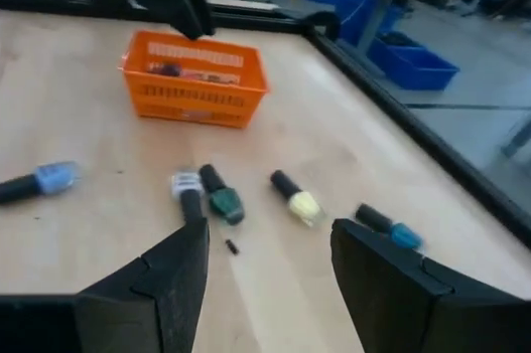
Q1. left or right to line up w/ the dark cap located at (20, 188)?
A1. left

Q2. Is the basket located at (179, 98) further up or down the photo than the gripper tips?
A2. The basket located at (179, 98) is further up in the photo.

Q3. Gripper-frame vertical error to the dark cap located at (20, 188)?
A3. Move 4.0 centimeters down.

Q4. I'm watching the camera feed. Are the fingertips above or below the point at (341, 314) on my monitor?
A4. The fingertips appear above the point at (341, 314) in the picture.

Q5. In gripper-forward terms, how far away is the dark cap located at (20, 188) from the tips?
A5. 12.9 centimeters or so.

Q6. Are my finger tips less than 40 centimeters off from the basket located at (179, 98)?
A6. Yes.

